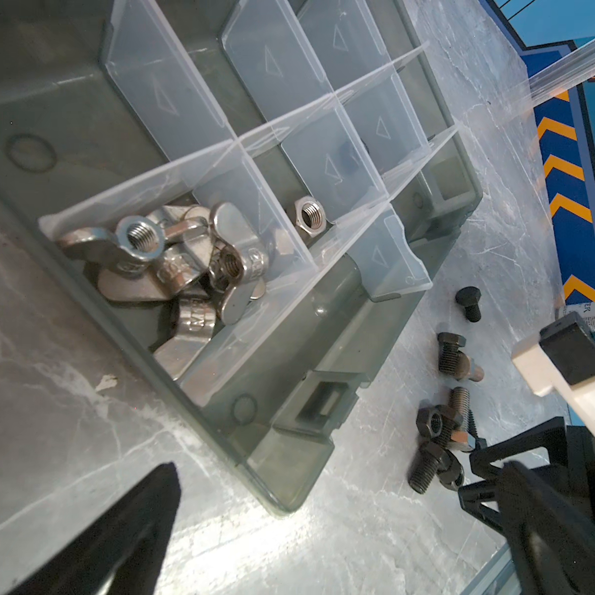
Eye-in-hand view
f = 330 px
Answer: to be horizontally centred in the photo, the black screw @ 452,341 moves left.
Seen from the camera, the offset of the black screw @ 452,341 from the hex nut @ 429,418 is 2.9 cm to the right, 5.4 cm up and 3.0 cm forward.
